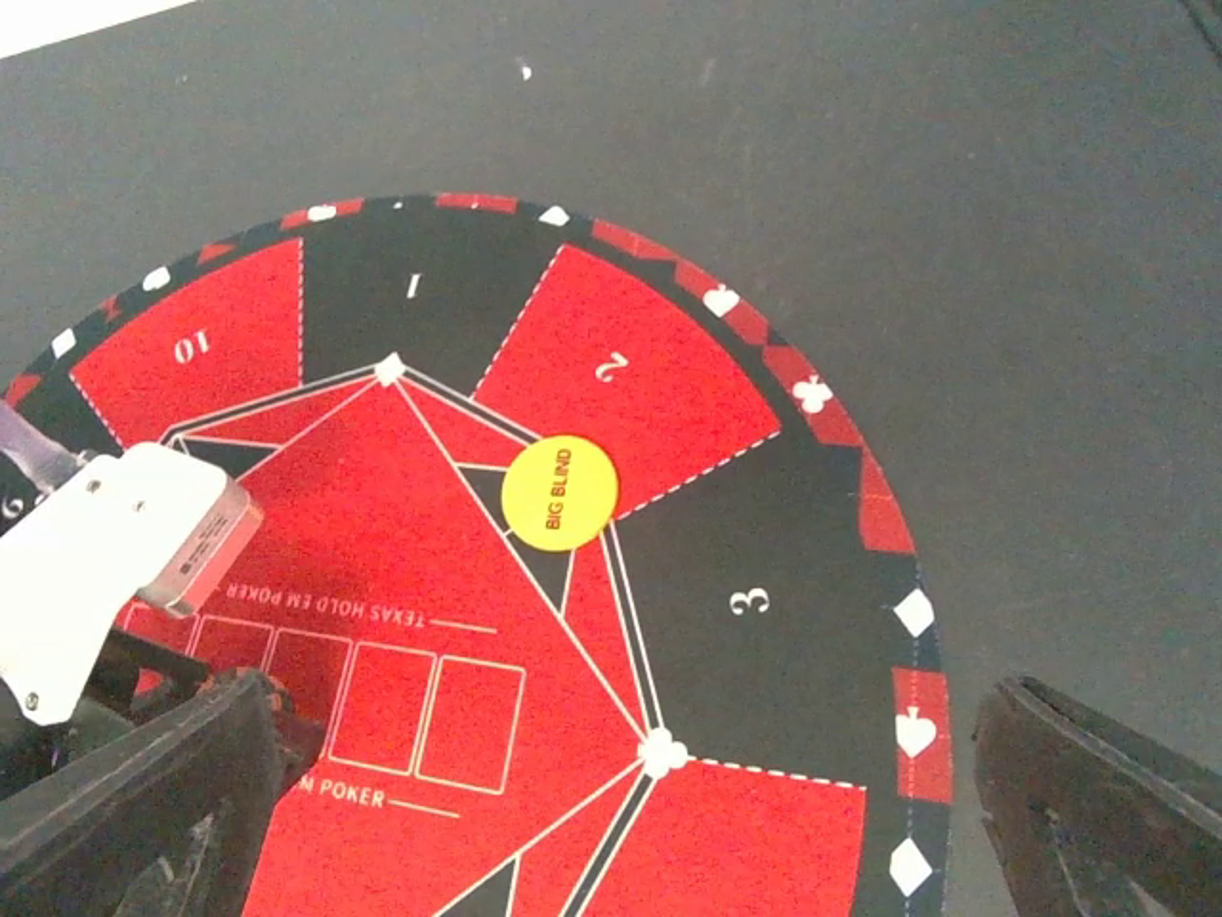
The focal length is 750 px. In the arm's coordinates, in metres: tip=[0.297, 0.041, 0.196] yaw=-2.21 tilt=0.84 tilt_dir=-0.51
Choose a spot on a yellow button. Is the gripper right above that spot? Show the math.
Yellow button: pixel (562, 482)
Where the gripper would land: (698, 743)
Gap right in the picture ≈ -0.050 m
Gap up in the picture ≈ 0.101 m
Picture right, in the arm's axes = (cos(yaw), sin(yaw)) = (cos(-2.21), sin(-2.21)) = (-0.597, -0.803)
Picture up, in the arm's axes = (-sin(yaw), cos(yaw)) = (0.803, -0.597)
Move = gap right × picture right + gap up × picture up = -0.050 × (-0.597, -0.803) + 0.101 × (0.803, -0.597) = (0.111, -0.020) m
Target = tip + move = (0.297, 0.041) + (0.111, -0.020) = (0.408, 0.021) m
Distance to move = √(0.111² + (-0.020)²) = 0.113 m
Lined up (within 0.02 m)? 0.113 ≥ 0.02, so no
